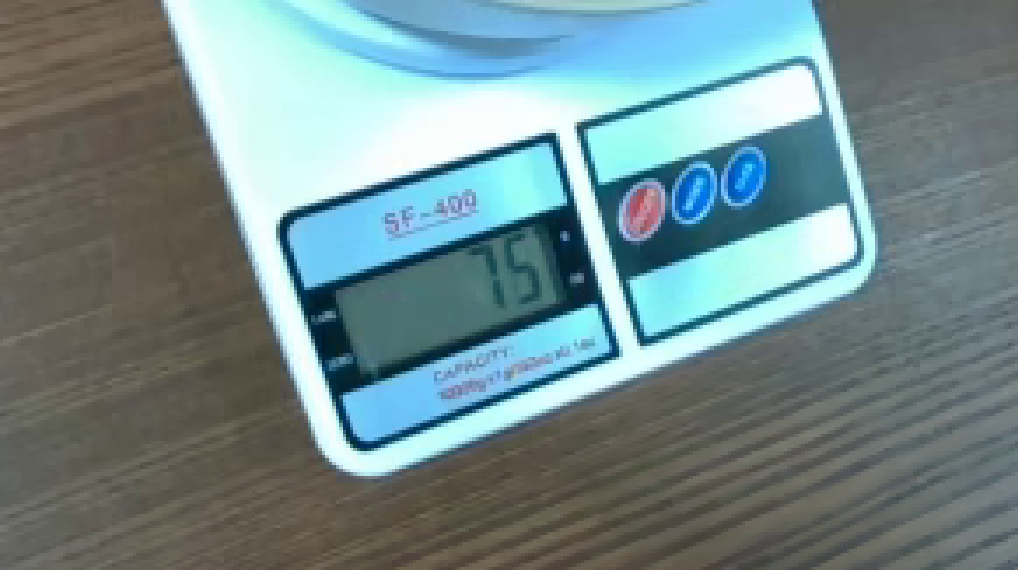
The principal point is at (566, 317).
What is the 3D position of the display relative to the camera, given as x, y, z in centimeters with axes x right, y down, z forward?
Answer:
-2.5, -0.5, 25.8
